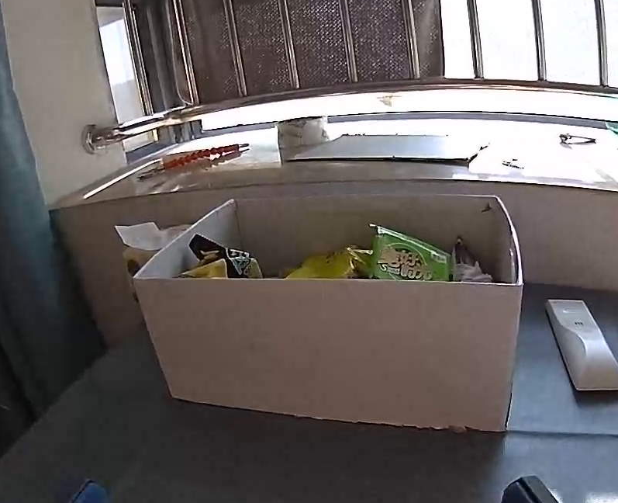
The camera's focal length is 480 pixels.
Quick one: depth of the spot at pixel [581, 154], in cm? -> 63.4
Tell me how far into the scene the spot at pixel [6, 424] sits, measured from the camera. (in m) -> 0.128
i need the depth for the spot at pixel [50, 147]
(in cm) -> 80.4
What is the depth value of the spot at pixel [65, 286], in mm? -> 736
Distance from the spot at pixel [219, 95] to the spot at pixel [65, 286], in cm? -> 57.4
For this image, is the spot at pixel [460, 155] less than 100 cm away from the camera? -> yes
